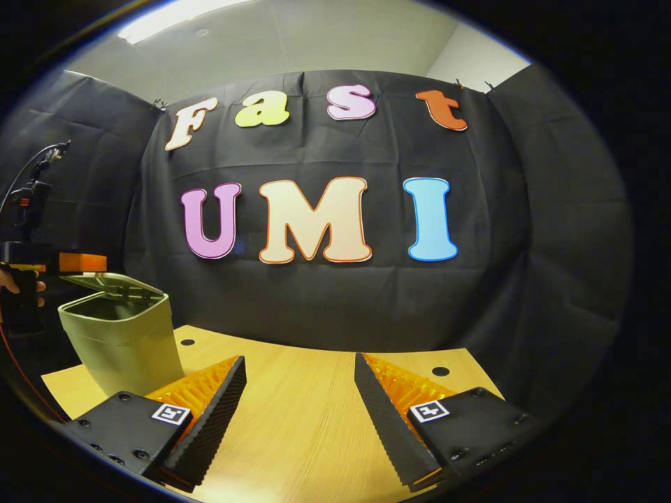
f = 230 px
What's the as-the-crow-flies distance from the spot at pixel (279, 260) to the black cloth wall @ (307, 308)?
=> 20.7 cm.
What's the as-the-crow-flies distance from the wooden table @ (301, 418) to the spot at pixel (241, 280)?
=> 55.4 cm.
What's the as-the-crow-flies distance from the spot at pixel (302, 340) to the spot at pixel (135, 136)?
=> 133.9 cm.
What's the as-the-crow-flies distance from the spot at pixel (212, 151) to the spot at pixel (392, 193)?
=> 72.5 cm.
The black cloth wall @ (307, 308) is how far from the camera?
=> 71.9 cm.
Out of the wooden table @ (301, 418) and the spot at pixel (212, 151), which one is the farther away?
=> The spot at pixel (212, 151).
